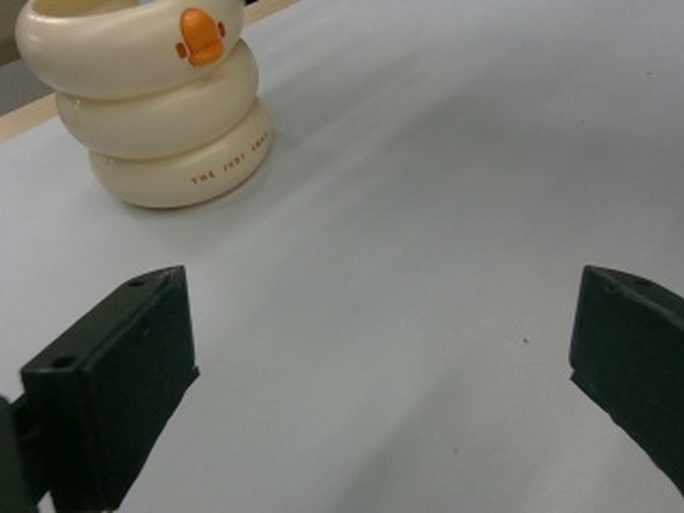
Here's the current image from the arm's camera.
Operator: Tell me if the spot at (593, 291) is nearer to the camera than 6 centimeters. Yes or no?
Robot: No.
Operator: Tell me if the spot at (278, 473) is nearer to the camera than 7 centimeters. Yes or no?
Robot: No.
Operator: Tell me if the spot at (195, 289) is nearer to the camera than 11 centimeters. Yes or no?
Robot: No.
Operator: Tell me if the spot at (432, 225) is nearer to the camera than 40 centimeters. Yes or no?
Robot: Yes.
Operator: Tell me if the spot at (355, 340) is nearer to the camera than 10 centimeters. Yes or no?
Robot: No.
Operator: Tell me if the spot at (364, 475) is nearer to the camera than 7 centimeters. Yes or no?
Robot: No.
